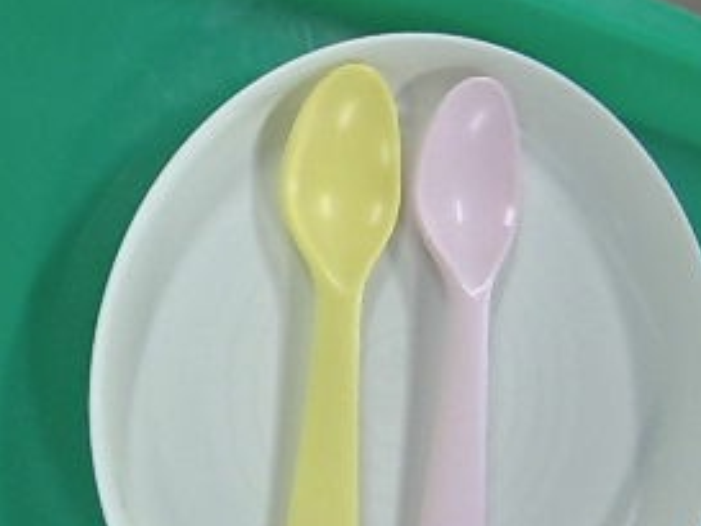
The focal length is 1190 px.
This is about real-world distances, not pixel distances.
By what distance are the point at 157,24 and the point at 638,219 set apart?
151mm

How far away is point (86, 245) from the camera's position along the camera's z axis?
0.298 m

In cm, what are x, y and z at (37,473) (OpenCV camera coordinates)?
(-7.8, 5.3, 29.1)

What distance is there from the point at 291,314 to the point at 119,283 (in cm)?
5.0

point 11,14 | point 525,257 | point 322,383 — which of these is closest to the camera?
point 11,14

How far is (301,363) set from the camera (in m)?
0.318

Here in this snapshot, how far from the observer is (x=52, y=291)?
11.58 inches

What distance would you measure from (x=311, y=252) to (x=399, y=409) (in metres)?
0.051

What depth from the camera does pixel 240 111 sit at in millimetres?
309

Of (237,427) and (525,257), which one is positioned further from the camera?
(525,257)

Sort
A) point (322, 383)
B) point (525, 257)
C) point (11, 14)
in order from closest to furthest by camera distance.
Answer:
point (11, 14) < point (322, 383) < point (525, 257)

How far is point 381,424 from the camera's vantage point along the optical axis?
330 mm

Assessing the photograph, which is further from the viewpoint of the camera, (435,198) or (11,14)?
(435,198)

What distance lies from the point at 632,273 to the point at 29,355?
0.180 meters

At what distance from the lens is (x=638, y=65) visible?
0.352 m

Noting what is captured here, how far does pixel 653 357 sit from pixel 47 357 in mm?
183

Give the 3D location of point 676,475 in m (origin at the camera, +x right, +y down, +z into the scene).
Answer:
(0.094, 0.062, 0.369)

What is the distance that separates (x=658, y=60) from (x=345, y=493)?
0.494 ft

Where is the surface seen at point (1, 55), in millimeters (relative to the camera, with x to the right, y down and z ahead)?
(-87, -52, 290)

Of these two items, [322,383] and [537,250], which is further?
[537,250]

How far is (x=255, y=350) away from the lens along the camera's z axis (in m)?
0.313

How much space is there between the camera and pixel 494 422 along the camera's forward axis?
347mm

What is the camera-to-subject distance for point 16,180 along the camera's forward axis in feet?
0.954
